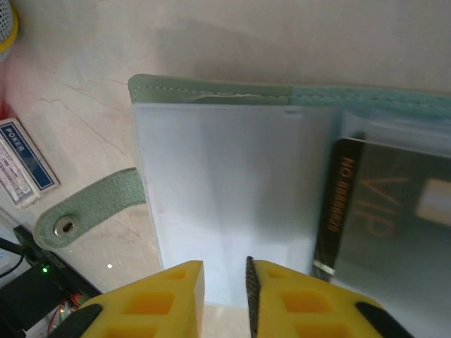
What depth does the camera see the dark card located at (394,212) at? Approximately 2.8 inches
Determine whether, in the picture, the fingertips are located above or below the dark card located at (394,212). Below
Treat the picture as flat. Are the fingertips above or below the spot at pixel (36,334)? Above
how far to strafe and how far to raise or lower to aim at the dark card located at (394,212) 1.7 inches right, 1.2 inches up
